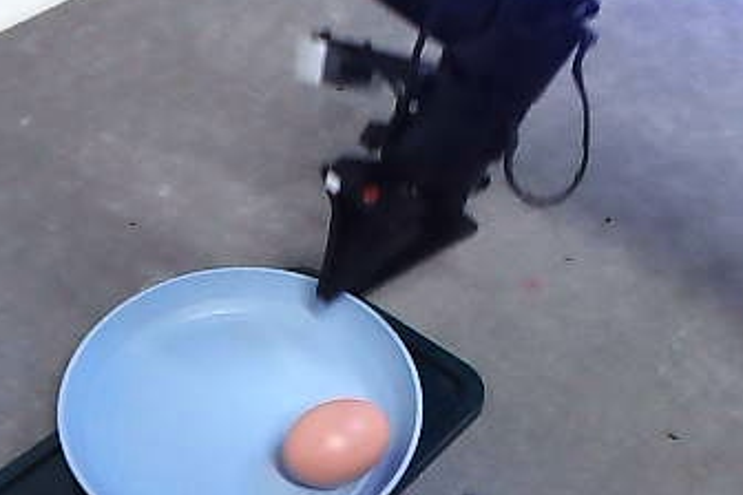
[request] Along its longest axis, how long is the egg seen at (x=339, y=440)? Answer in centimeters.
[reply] approx. 6.2cm
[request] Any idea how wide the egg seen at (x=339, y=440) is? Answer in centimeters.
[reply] approx. 4.3cm
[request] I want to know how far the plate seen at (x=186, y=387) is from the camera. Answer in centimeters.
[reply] approx. 60.5cm
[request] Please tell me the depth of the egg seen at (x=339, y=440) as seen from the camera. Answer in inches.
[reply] approx. 21.1in
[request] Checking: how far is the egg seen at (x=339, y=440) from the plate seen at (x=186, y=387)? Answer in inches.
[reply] approx. 4.5in
